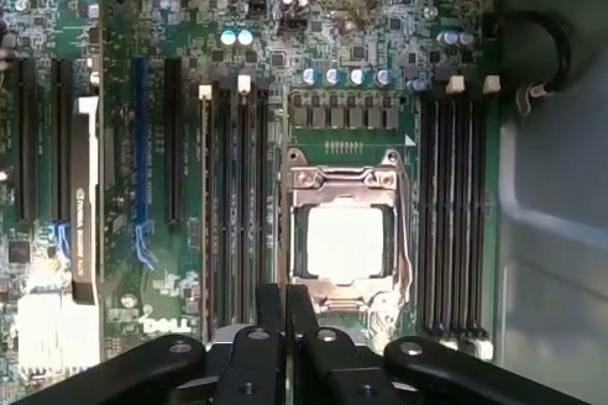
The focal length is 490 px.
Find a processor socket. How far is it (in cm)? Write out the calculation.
Location: (349, 217)
Endpoints: (292, 239), (407, 236)
Apparent size = sqrt((407 - 292)**2 + (239 - 236)**2) = 115 px
Physical size ~ 6.6 cm
Distance from the camera = focal length * physical size / apparent size = 490 * 6.6 / 115 = 28.1 cm
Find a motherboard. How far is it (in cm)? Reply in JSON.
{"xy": [151, 151], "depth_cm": 27.3}
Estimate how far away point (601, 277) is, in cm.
20.5
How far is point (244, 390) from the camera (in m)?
0.085
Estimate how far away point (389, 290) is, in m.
0.276
